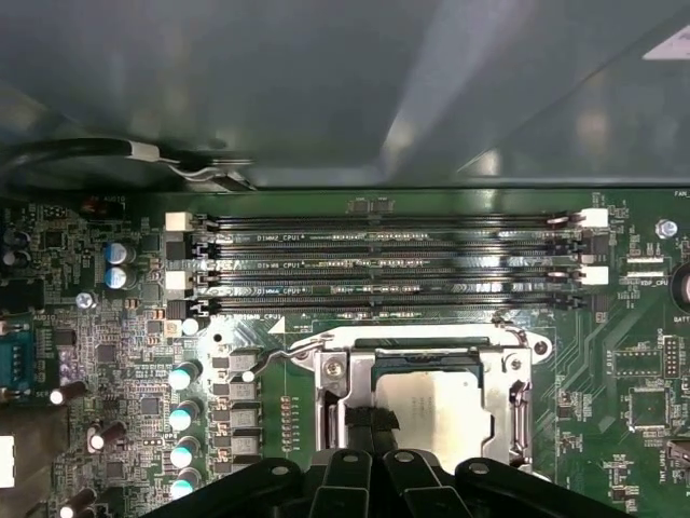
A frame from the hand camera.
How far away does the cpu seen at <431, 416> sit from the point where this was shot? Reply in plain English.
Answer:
The cpu seen at <431, 416> sits about 16.2 cm away.
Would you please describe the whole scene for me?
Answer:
A green circuit board packed with small electronic components sits beside a smooth grey metal surface. Long dark slots with black and white end clips run across the board, above a shiny metal frame surrounding a square silver component. A black gripper reaches in from the bottom edge, and a black cable lies at the upper left.
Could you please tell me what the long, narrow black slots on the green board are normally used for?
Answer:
They are normally used to hold memory modules (RAM) and connect them to the board.
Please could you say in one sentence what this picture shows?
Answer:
The picture shows a black gripper positioned over a computer motherboard, close to its processor socket.
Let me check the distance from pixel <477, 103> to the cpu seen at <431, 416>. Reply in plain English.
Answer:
My estimate is 11.8 cm.
